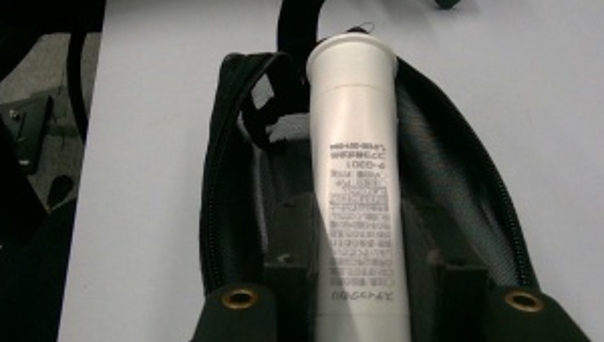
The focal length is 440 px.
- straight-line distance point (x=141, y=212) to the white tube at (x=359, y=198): 5.5 inches.
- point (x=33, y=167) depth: 47.1 inches.
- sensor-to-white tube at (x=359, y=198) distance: 4.0 inches.
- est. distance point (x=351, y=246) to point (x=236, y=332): 1.5 inches.
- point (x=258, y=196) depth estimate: 7.9 inches.
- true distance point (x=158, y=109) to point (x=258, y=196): 3.7 inches.
